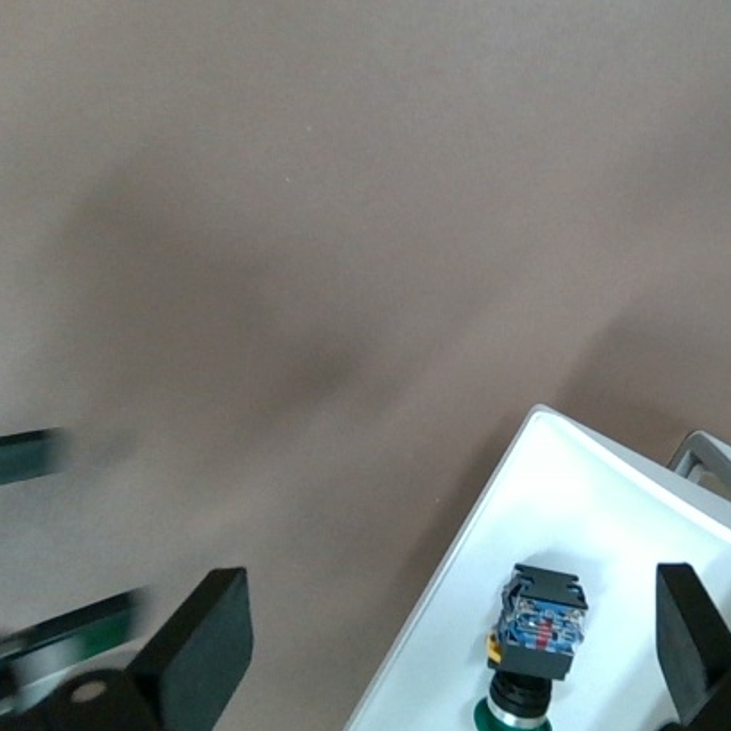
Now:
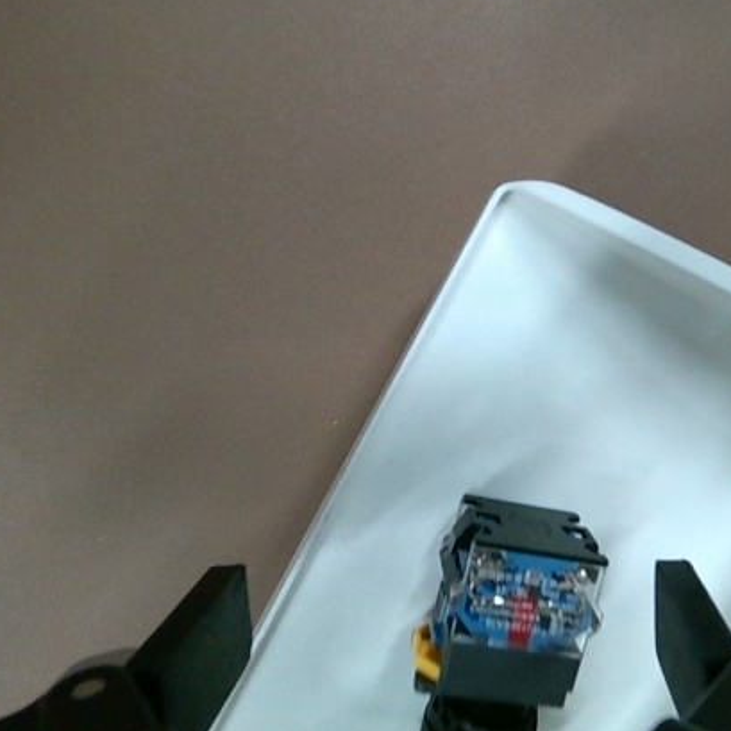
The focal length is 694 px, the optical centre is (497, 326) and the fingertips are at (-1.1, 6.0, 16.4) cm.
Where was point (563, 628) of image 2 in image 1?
[564, 640]
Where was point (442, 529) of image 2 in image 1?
[503, 581]
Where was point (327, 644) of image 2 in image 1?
[435, 636]
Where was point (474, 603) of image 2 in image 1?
[518, 625]
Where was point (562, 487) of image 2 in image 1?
[568, 562]
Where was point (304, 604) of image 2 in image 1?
[429, 617]
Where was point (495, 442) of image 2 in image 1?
[533, 537]
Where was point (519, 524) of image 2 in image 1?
[543, 583]
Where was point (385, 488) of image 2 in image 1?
[472, 559]
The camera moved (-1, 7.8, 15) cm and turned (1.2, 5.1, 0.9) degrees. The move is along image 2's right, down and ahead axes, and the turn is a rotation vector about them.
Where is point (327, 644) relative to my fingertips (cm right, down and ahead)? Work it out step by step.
Same point in image 1: (435, 636)
Lens distortion: small
Without the rotation = (435, 636) rotated by (-1.2, -5.1, -0.9) degrees = (376, 659)
Shift in x = 376 - 327 = 49 px
Pixels from centre = 376 - 497 = -121 px
Depth = (focal length × move right - pixels from centre × move ahead) / shift = (694 × (-1) - (-121) × 15) / 49 = (-694 - (-1815)) / 49 = 1121 / 49 = 22.9 cm
Right of the camera = (x - centre x) × depth / focal length = (327 - 497) × 22.9 / 694 = -5.6 cm
Down from the camera = (y - centre y) × depth / focal length = (644 - 326) × 22.9 / 694 = 10.5 cm
Offset = (right, down, depth) - fingertips = (-5.6, 10.5, 22.9) - (-1.1, 6.0, 16.4) = (-4.5, 4.5, 6.5) cm
Would the fingertips close on that exact spot? no
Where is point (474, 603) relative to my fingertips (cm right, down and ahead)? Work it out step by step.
Same point in image 1: (518, 625)
Lens distortion: small, but the parallax is too slight for a reliable depth
Depth ≈ 16.6 cm
Right of the camera = (x - centre x) × depth / focal length = (474 - 497) × 16.6 / 694 = -0.6 cm
Down from the camera = (y - centre y) × depth / focal length = (603 - 326) × 16.6 / 694 = 6.6 cm
Offset = (right, down, depth) - fingertips = (-0.6, 6.6, 16.6) - (-1.1, 6.0, 16.4) = (0.5, 0.6, 0.2) cm
Would the fingertips close on that exact spot? yes
